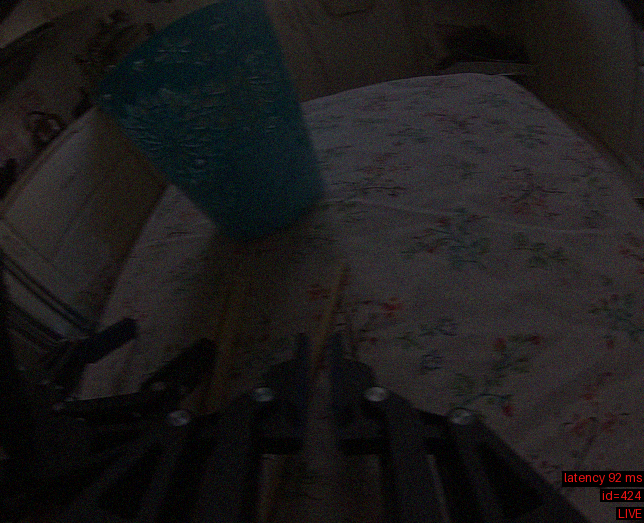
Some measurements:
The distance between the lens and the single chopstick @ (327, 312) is 14 centimetres.
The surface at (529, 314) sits 10 centimetres from the camera.
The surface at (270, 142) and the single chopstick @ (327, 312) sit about 10 centimetres from each other.
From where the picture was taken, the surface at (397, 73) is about 83 centimetres away.
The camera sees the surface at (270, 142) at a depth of 15 centimetres.
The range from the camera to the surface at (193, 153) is 13 centimetres.
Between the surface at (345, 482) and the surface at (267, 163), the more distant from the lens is the surface at (267, 163).
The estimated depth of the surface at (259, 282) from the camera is 17 centimetres.
